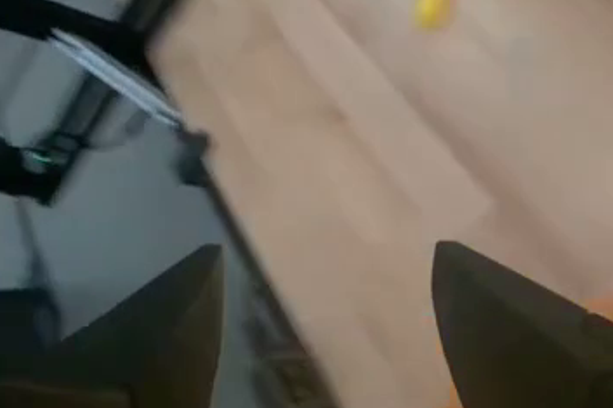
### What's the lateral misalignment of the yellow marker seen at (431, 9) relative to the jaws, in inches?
Just about 4.0 inches to the right.

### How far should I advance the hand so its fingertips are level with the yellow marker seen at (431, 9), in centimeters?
Estimated 33.6 centimeters.

